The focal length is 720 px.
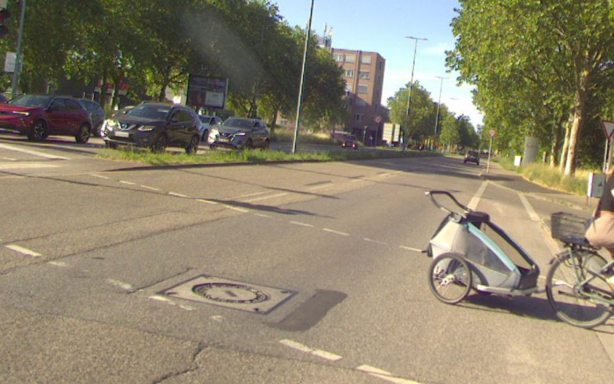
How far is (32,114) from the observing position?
23129mm

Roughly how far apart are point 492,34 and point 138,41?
29.8 m

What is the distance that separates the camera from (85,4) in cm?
4591

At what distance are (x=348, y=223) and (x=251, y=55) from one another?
64022mm

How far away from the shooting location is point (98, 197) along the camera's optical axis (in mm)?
11486

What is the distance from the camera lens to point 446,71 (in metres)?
55.3

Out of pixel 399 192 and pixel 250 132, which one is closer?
pixel 399 192

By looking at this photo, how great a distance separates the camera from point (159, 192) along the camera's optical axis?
43.2ft

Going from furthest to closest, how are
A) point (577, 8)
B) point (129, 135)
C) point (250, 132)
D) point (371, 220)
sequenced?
point (250, 132) > point (577, 8) > point (129, 135) > point (371, 220)

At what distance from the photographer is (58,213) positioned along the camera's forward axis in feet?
31.4

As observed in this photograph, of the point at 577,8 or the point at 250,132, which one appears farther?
the point at 250,132

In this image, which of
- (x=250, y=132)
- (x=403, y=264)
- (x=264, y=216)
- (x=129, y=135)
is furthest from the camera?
(x=250, y=132)

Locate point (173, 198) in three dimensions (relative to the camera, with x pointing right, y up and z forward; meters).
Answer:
(-2.24, -0.09, 12.65)

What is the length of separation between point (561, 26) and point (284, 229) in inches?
1117

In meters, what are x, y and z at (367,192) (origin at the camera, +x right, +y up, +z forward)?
(1.71, -0.01, 19.83)

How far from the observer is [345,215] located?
13.7m

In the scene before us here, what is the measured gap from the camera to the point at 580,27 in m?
32.0

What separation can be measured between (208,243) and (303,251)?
1162 millimetres

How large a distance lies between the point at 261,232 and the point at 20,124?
50.1ft

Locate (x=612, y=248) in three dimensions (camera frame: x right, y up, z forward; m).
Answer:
(2.81, -0.50, 6.39)

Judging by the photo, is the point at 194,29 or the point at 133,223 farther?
the point at 194,29

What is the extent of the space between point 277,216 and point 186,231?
294cm

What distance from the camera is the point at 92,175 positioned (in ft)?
47.6
